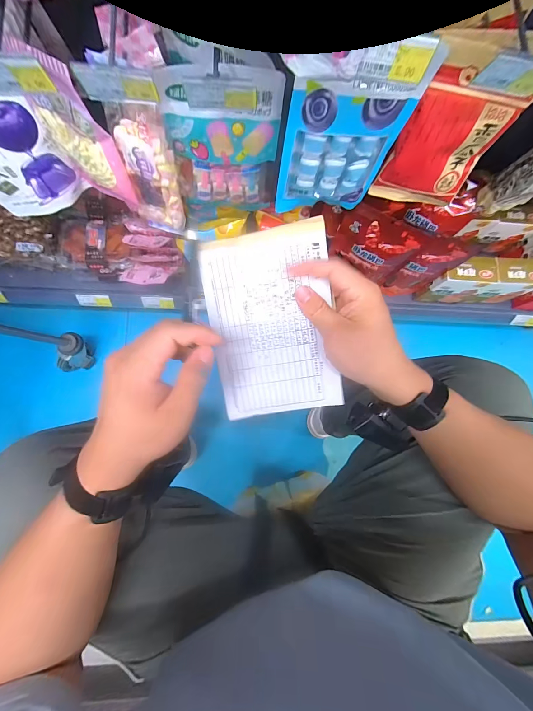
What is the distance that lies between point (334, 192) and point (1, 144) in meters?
0.533

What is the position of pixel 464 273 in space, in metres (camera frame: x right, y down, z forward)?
(0.462, -0.191, 0.678)

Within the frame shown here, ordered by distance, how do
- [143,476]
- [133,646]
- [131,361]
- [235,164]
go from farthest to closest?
[235,164]
[133,646]
[143,476]
[131,361]

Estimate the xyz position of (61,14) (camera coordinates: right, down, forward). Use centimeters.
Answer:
(-31.6, -52.6, 44.8)

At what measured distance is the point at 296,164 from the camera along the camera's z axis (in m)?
0.465

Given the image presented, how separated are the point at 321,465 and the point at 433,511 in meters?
0.548

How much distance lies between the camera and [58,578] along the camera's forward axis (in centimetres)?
24.7

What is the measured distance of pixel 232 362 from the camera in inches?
12.46

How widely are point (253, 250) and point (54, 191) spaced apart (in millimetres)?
467

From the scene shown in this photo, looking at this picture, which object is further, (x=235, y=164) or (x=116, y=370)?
(x=235, y=164)

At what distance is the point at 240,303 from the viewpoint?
1.002ft

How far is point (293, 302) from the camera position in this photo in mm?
307

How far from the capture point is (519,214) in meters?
0.710

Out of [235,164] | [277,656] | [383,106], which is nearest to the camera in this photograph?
[277,656]

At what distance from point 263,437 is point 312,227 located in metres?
0.750

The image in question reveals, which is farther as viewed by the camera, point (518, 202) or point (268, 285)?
point (518, 202)

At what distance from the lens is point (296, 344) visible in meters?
0.313

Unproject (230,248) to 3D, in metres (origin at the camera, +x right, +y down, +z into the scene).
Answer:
(-0.036, -0.108, 0.294)

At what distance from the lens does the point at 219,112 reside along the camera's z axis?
0.418 metres

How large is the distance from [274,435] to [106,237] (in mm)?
711

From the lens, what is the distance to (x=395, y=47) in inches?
11.59

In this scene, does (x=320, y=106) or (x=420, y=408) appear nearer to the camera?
(x=420, y=408)

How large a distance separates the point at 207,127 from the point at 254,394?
40.1 cm
